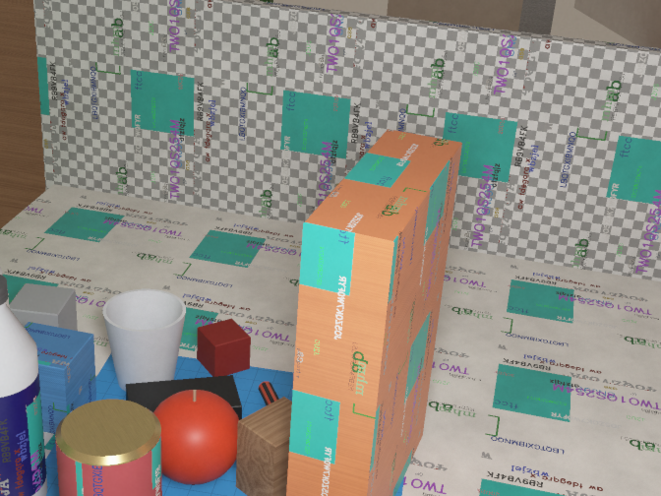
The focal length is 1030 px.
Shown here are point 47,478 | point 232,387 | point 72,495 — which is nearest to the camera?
point 72,495

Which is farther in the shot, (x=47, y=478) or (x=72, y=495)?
(x=47, y=478)

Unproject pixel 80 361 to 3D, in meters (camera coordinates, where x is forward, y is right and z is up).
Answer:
(0.883, -0.216, -0.098)

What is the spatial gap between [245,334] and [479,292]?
0.309 metres

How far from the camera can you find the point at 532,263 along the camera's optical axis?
1235 millimetres

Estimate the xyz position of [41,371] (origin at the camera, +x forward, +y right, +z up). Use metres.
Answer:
(0.859, -0.242, -0.103)

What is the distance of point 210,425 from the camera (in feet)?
2.656

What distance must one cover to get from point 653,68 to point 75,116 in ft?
2.265

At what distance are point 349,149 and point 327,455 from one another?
1.868 feet

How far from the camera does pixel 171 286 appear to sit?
1.126 m

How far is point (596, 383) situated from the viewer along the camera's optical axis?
101.7cm

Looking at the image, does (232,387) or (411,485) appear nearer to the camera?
(411,485)

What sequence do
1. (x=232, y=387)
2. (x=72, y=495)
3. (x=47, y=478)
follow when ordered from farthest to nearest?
(x=232, y=387), (x=47, y=478), (x=72, y=495)

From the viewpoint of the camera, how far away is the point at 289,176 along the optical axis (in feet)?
4.139

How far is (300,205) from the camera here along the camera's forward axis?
4.185ft

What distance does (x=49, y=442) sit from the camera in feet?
2.879

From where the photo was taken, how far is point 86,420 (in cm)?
73.1

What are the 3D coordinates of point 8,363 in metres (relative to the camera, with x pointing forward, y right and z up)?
(0.734, -0.231, -0.083)

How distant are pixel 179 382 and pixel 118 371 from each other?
0.061 metres

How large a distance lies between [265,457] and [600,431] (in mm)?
331

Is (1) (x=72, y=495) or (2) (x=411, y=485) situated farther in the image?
(2) (x=411, y=485)

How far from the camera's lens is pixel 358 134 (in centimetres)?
121.7

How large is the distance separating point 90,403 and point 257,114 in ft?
1.854
